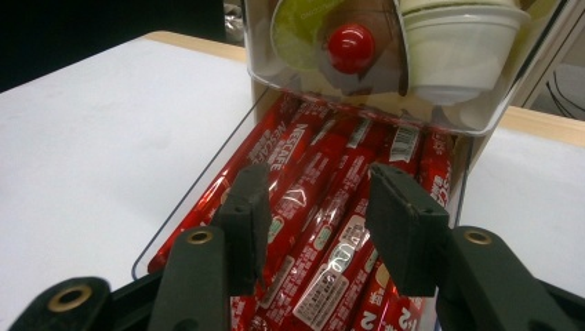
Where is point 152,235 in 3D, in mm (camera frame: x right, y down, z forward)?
(-99, 50, 213)

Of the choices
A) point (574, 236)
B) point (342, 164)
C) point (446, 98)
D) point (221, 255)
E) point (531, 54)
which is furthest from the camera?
point (574, 236)

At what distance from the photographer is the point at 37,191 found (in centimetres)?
24.2

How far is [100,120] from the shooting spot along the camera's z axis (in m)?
0.312

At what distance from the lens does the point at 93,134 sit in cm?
29.5

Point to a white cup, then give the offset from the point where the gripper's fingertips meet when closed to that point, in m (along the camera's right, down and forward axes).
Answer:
(460,51), offset (0.058, -0.051, 0.005)

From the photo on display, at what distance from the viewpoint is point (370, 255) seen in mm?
138

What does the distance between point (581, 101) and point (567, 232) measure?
71.36 inches

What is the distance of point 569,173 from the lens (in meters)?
0.264

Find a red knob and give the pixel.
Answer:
[352,47]

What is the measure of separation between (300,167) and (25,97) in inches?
14.62

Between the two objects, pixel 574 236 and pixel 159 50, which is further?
pixel 159 50

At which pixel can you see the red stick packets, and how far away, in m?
[324,207], 0.154 m

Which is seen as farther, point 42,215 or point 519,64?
point 42,215

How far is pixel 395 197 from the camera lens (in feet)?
0.258

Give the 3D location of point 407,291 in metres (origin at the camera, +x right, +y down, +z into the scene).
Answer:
(0.028, 0.031, 0.073)

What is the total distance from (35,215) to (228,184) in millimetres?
175

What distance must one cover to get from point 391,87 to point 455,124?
0.109 ft

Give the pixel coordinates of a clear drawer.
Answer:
(209, 186)

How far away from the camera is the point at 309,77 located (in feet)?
0.492

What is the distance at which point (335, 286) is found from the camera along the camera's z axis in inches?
5.03
